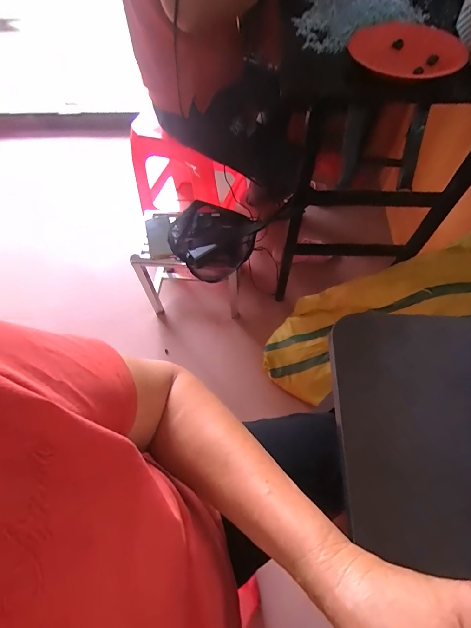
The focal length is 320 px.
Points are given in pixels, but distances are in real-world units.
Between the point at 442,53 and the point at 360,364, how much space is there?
25.68 inches

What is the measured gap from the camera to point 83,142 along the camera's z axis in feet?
5.856

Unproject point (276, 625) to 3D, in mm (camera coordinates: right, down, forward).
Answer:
(142, 1074, 1114)

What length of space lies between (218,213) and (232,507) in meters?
0.849

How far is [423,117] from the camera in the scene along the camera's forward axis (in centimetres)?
68.0

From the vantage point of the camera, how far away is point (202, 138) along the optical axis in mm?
1082

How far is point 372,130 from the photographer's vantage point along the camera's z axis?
27.66 inches

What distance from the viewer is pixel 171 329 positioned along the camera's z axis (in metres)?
1.248

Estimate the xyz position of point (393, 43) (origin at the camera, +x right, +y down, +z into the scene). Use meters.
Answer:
(0.304, -0.520, 0.622)

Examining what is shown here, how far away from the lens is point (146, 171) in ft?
3.977

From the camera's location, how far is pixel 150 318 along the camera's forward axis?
4.033 feet

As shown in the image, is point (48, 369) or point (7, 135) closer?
point (48, 369)

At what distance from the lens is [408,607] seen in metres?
0.178

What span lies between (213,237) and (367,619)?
0.823 metres

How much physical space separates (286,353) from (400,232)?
734mm

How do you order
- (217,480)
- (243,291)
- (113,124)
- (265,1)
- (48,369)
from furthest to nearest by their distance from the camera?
1. (113,124)
2. (243,291)
3. (265,1)
4. (217,480)
5. (48,369)

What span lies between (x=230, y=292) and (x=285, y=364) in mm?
360

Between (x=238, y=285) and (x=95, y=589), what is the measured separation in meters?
1.168

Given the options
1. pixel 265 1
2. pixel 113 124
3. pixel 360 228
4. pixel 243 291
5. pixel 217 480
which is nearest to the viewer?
pixel 217 480

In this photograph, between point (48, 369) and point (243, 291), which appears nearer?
point (48, 369)

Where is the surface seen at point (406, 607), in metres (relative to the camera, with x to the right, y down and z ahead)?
(0.094, 0.162, 0.178)

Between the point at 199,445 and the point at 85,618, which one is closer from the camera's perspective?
the point at 85,618

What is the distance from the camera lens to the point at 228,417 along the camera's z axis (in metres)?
0.313
